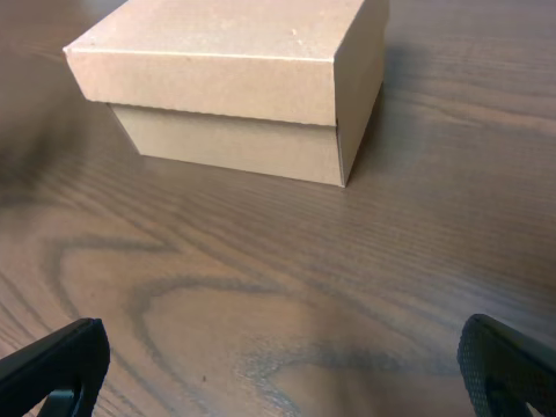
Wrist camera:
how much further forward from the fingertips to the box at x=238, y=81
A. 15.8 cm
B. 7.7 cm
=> A. 15.8 cm
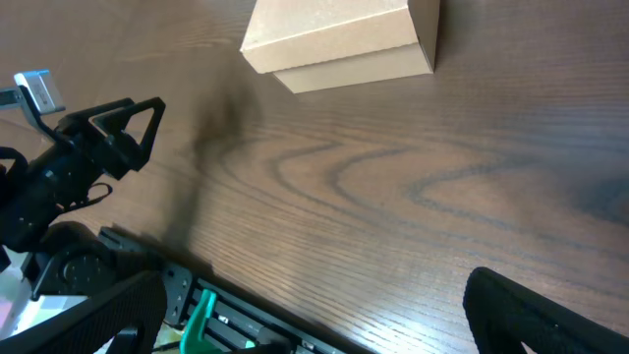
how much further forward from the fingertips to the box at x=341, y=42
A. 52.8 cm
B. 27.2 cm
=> B. 27.2 cm
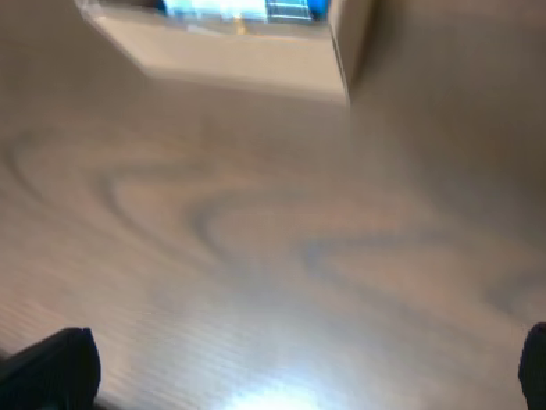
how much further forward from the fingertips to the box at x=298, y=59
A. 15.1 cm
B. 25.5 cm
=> B. 25.5 cm
